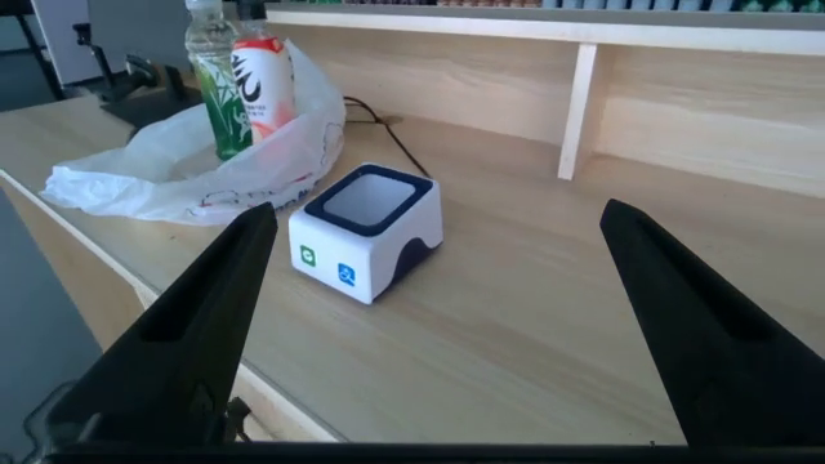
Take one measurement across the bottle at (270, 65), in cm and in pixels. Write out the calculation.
Physical size ≈ 6.0 cm
Opposite edges: (235, 75), (290, 61)
Size in pixels = sqrt((290 - 235)^2 + (75 - 61)^2) = 57 px
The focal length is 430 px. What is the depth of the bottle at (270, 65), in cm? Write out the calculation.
Depth = focal length * physical size / size in pixels = 430 * 6.0 / 57 = 45.3 cm
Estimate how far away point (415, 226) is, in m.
0.359
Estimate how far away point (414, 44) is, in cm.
66.1
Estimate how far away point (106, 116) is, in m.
0.854
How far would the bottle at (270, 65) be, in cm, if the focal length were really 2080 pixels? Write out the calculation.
Depth = focal length * physical size / size in pixels = 2080 * 6.0 / 57 = 218.9 cm
